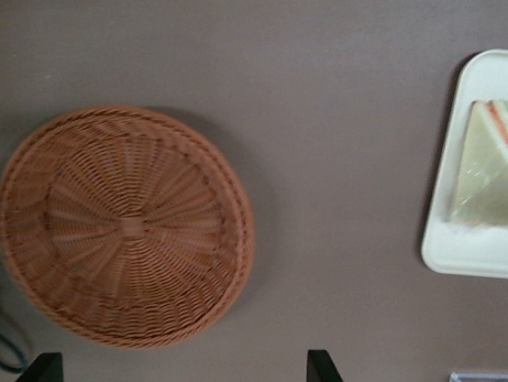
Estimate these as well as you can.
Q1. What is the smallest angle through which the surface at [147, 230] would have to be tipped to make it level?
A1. 1 degree.

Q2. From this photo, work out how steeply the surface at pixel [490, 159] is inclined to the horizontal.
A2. 84 degrees.

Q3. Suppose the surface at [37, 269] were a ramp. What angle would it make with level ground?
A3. 55 degrees.

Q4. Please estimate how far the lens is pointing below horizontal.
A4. 73 degrees.

